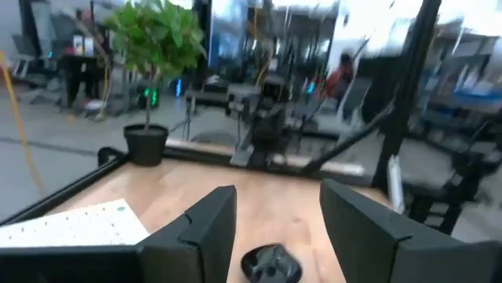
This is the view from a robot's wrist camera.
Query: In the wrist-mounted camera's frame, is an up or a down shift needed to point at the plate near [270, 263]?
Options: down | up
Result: down
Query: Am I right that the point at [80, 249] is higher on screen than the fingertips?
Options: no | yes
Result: no
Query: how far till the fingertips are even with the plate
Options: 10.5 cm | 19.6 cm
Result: 19.6 cm
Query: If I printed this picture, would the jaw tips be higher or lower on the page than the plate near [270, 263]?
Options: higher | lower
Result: higher
